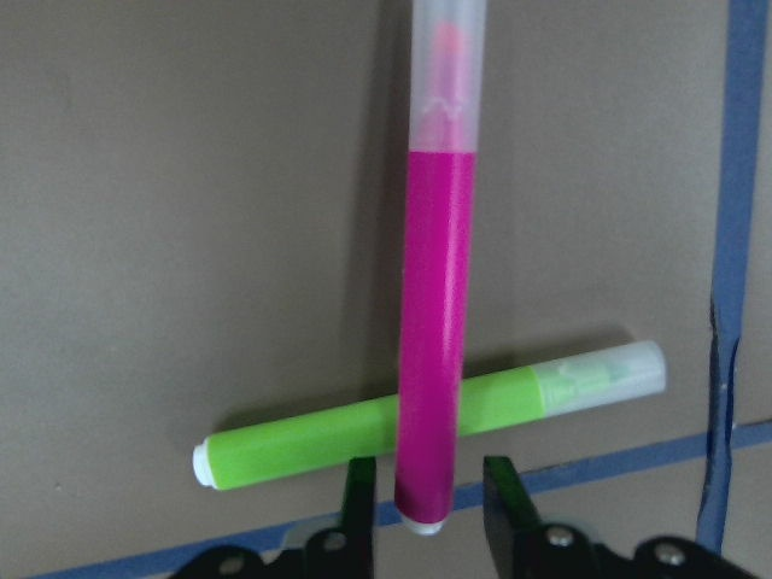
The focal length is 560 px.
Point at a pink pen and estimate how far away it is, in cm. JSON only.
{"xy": [449, 27], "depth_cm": 11.8}
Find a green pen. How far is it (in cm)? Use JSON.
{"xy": [243, 457], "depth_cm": 15.3}
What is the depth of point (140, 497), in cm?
17.2
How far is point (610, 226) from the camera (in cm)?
15.1
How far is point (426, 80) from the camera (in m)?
0.121
